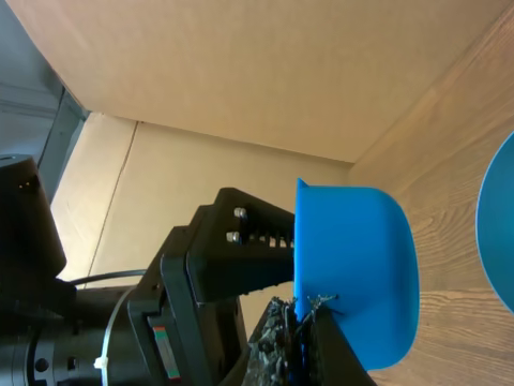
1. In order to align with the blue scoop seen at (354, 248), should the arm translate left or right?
Right
